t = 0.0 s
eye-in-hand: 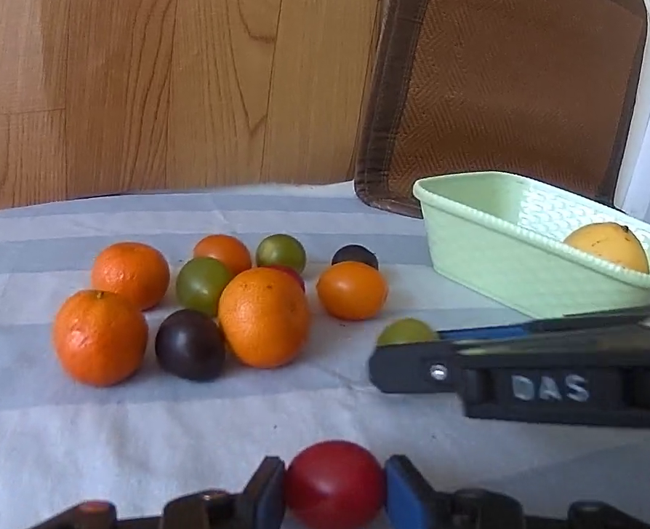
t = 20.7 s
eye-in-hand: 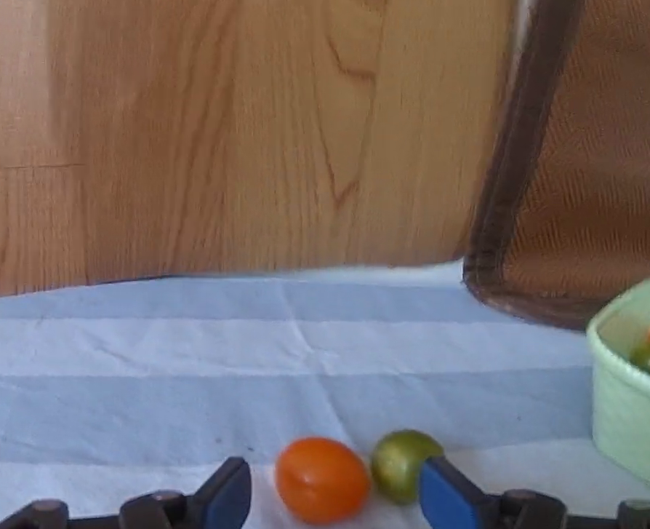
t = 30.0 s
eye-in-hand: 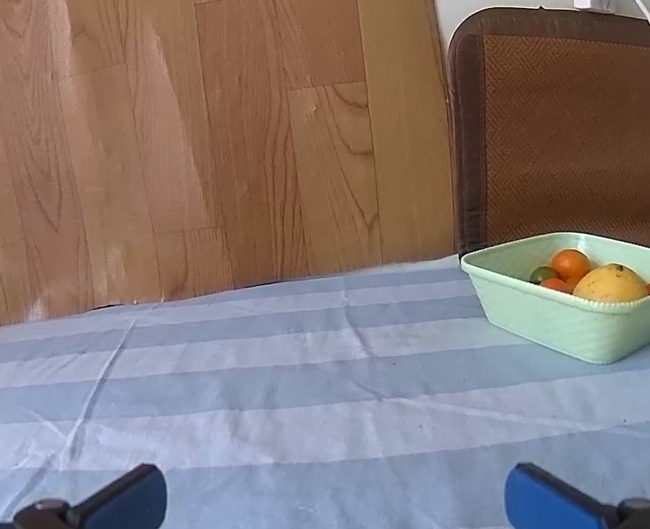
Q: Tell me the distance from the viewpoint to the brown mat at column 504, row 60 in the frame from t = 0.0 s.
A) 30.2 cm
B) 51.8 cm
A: B
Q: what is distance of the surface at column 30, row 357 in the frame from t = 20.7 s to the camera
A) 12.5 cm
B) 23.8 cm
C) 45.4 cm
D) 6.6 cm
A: B
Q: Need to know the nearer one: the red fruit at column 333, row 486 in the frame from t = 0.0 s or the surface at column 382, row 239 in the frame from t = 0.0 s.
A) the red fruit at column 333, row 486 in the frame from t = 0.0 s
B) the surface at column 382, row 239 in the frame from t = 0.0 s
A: A
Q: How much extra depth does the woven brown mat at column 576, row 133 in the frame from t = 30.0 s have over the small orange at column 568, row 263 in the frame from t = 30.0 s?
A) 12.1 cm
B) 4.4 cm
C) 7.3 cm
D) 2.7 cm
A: A
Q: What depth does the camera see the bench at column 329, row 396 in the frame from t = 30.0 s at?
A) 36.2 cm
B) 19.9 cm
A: A
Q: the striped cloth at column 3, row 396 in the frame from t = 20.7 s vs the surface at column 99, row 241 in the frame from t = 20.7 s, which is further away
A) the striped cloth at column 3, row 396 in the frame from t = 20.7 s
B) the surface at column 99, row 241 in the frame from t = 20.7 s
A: B
